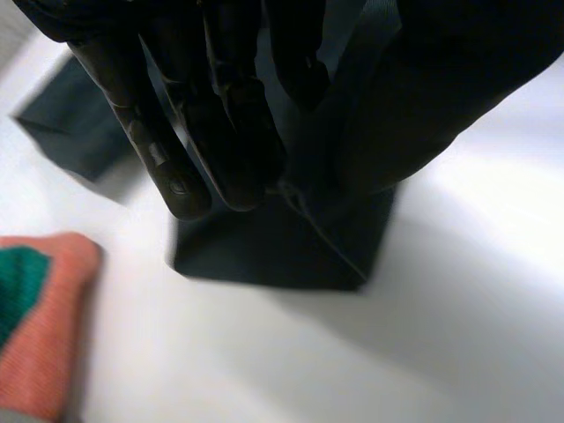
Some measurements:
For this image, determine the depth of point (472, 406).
16.6 cm
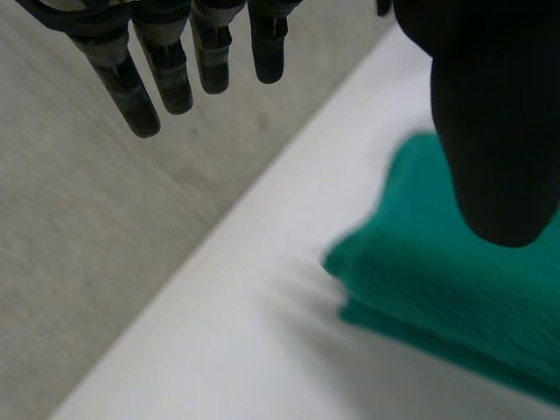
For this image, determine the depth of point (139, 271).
59.4 cm
